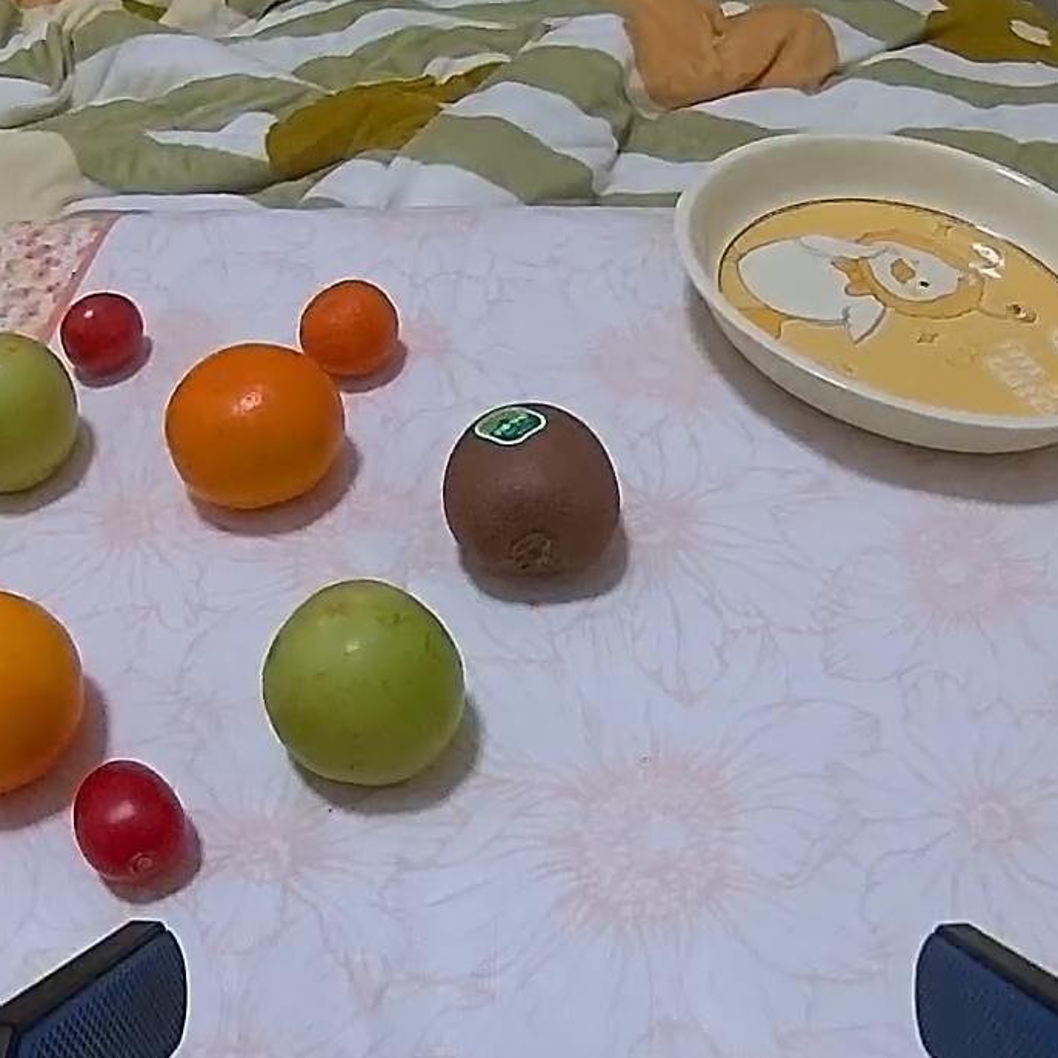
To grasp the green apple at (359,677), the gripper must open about 5 cm.
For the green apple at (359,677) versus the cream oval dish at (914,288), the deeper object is the cream oval dish.
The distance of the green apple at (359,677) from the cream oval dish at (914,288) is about 30 cm.
